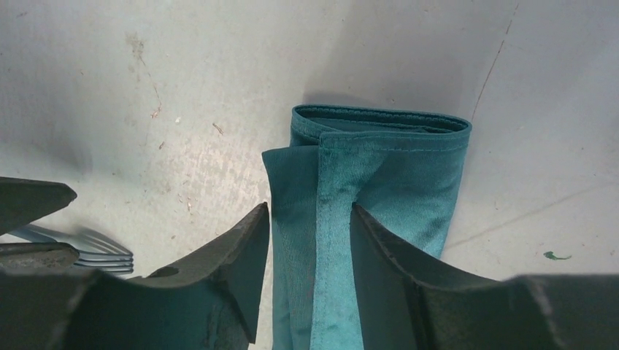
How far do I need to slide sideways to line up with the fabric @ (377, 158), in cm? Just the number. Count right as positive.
3.0
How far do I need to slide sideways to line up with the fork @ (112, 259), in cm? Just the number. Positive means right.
-13.8
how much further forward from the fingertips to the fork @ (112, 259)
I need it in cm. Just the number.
1.1
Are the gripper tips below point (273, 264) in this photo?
no
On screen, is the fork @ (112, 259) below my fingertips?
yes
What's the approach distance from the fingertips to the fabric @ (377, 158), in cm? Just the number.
1.0
